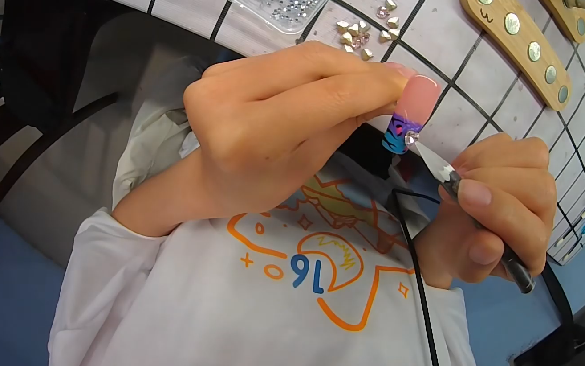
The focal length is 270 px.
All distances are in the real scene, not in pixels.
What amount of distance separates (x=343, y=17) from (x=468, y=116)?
0.295 ft

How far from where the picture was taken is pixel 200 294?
0.548 feet

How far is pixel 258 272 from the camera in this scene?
0.189 metres

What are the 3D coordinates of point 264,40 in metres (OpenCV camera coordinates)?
(-0.013, -0.065, 0.112)

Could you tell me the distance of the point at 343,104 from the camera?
8.2 cm

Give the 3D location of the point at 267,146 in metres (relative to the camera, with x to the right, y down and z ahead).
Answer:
(-0.007, -0.011, 0.082)

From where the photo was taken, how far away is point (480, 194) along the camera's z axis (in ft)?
0.238

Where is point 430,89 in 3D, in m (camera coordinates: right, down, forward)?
(0.047, -0.031, 0.081)

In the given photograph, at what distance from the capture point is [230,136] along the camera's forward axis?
79mm

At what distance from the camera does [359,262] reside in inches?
9.02

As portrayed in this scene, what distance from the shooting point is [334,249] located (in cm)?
23.4

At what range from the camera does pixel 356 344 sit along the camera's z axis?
16.5cm

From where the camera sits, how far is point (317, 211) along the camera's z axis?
0.891ft
